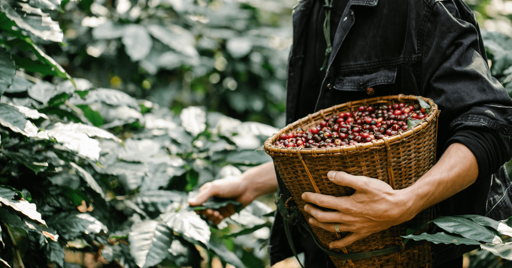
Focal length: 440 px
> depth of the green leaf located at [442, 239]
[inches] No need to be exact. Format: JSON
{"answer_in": 28}
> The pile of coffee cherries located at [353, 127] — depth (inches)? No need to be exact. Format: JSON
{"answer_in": 31}
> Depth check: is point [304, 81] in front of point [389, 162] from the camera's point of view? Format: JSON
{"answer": false}
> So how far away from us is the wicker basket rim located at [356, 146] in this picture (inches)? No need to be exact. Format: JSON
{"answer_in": 27}
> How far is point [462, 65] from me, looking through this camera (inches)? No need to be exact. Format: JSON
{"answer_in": 29}
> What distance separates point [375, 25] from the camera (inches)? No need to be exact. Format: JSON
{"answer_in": 33}
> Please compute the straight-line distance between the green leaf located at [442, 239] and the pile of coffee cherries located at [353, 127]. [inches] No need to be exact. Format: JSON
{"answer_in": 9}
